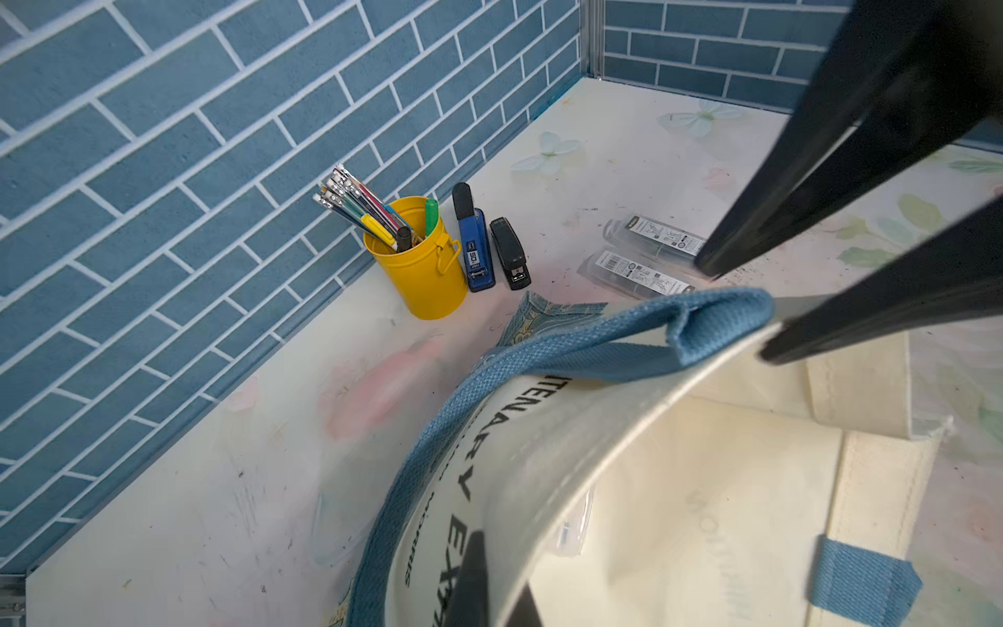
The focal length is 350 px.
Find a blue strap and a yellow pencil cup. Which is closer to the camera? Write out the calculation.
Blue strap: at (865, 584), depth ≈ 17.5 cm
Yellow pencil cup: at (423, 270), depth ≈ 41.2 cm
Depths: 17.5 < 41.2
Closer: blue strap
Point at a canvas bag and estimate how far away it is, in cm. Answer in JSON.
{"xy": [754, 471], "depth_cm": 20.0}
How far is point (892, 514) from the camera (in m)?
0.173
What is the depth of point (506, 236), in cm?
46.2
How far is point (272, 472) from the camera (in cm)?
42.2
